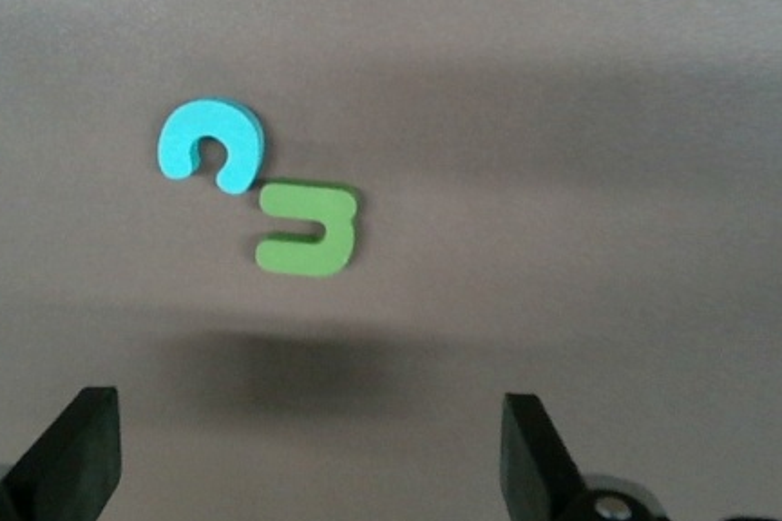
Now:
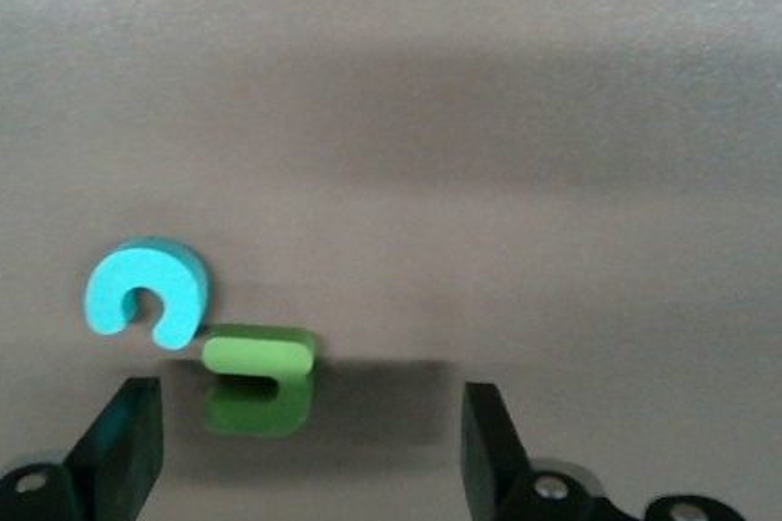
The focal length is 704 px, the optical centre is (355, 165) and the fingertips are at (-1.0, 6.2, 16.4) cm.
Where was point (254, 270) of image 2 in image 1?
[306, 129]
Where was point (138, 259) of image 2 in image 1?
[205, 110]
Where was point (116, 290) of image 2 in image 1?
[186, 138]
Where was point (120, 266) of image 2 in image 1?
[189, 117]
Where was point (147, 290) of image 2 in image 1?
[213, 139]
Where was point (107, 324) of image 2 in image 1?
[177, 170]
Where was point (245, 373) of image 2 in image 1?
[296, 217]
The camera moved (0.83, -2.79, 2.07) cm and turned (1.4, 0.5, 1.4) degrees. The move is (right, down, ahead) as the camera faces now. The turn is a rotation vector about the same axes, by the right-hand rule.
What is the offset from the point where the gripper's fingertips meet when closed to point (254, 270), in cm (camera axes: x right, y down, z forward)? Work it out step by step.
Match in image 1: (306, 129)
Lens distortion: small
Without the rotation = (306, 129) rotated by (-1.4, -0.5, -1.4) degrees = (299, 147)
Parallax in y = 147 - 270 = -123 px
Pixels from centre = 147 - 165 = -18 px
Depth = (focal length × move down - pixels from centre × move ahead) / parallax = (704 × (-2.79) - (-18) × 2.07) / (-123) = (-1964.16 - (-37.26)) / (-123) = -1926.9 / (-123) = 15.7 cm
Right of the camera = (x - centre x) × depth / focal length = (254 - 355) × 15.7 / 704 = -2.3 cm
Down from the camera = (y - centre y) × depth / focal length = (270 - 165) × 15.7 / 704 = 2.3 cm
Offset = (right, down, depth) - fingertips = (-2.3, 2.3, 15.7) - (-1.0, 6.2, 16.4) = (-1.3, -3.9, -0.7) cm
Between the fingers? no
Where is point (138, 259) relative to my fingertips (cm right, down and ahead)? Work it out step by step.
Match in image 1: (205, 110)
Lens distortion: small
Without the rotation = (205, 110) rotated by (-1.4, -0.5, -1.4) degrees = (198, 131)
Parallax in y = 131 - 259 = -128 px
Pixels from centre = 131 - 165 = -34 px
Depth = (focal length × move down - pixels from centre × move ahead) / parallax = (704 × (-2.79) - (-34) × 2.07) / (-128) = (-1964.16 - (-70.38)) / (-128) = -1893.78 / (-128) = 14.8 cm
Right of the camera = (x - centre x) × depth / focal length = (138 - 355) × 14.8 / 704 = -4.6 cm
Down from the camera = (y - centre y) × depth / focal length = (259 - 165) × 14.8 / 704 = 2.0 cm
Offset = (right, down, depth) - fingertips = (-4.6, 2.0, 14.8) - (-1.0, 6.2, 16.4) = (-3.6, -4.2, -1.6) cm
Between the fingers? no
